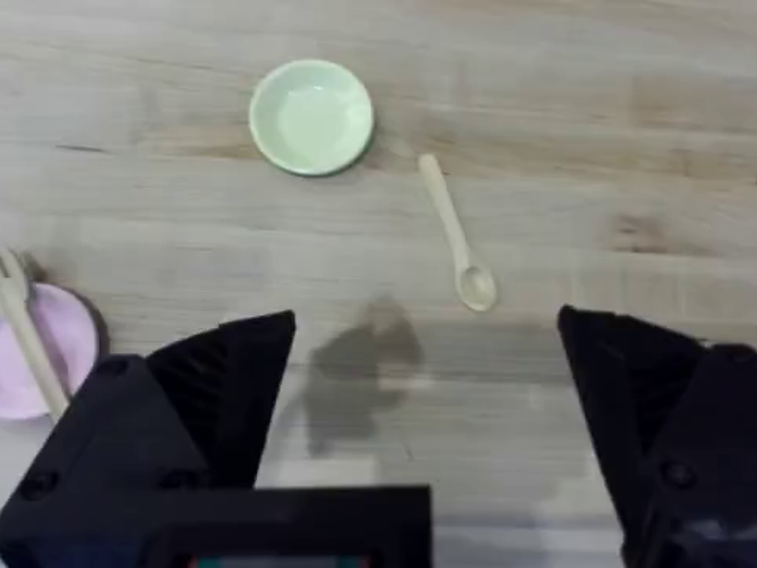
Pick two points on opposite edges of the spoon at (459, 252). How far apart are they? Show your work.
Real size ≈ 10.9 cm
Endpoints: (416, 162), (487, 310)
Size in pixels = √((487 − 416)² + (310 − 162)²) = 164 px
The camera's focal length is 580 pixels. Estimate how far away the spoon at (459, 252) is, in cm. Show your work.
Distance from the camera = focal length × real size / size in pixels = 580 × 10.9 / 164 = 38.5 cm
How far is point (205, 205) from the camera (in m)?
0.369
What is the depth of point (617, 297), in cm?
38.5
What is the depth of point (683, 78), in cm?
41.8
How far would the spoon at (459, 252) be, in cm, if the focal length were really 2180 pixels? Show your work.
Distance from the camera = focal length × real size / size in pixels = 2180 × 10.9 / 164 = 144.9 cm
